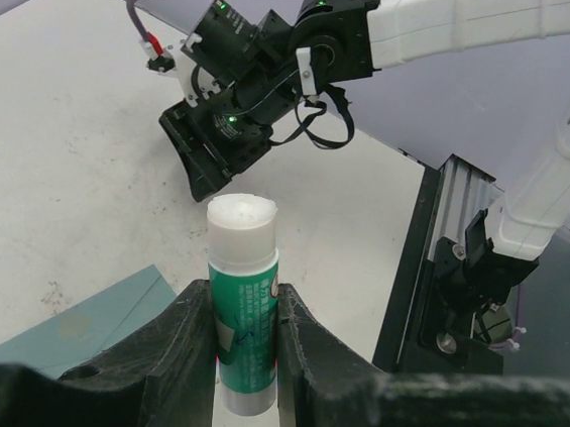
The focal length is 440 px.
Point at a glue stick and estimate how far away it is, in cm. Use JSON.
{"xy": [242, 247], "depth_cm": 10.9}
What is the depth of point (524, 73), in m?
0.648
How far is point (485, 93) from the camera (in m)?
0.691
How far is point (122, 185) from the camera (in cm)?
55.6
